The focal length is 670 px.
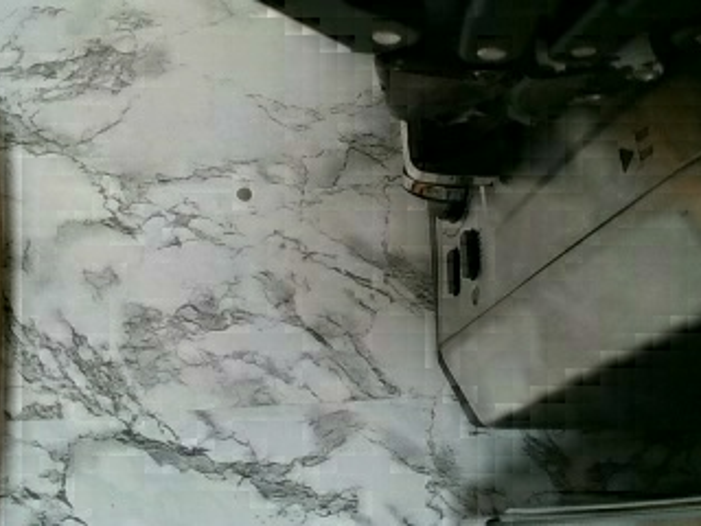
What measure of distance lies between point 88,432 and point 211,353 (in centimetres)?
4.9

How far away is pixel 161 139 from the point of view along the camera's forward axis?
0.278m

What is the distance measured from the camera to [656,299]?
0.139 m

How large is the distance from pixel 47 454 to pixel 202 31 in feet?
0.614

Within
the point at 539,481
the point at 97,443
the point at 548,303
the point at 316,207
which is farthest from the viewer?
the point at 316,207

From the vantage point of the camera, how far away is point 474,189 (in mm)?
217

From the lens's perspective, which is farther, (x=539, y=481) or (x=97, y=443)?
(x=539, y=481)

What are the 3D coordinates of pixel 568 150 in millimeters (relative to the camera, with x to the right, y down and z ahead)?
(51, -26, 159)

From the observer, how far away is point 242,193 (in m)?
0.276

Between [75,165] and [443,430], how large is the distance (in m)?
0.177

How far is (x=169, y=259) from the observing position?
260 mm

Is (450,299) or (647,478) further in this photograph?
(647,478)

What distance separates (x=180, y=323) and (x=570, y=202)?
0.153 meters

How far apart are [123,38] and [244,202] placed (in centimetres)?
9.3

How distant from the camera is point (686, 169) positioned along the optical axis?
126 millimetres

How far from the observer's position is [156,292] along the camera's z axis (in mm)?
254

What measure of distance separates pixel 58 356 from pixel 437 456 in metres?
0.141

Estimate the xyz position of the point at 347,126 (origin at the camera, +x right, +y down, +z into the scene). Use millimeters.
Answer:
(-1, -60, 297)

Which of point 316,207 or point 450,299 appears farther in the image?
point 316,207

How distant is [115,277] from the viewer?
0.831ft

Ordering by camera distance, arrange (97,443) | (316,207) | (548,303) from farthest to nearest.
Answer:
(316,207), (97,443), (548,303)

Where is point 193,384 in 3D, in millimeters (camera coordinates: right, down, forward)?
(-57, 44, 245)

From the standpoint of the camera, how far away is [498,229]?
197mm
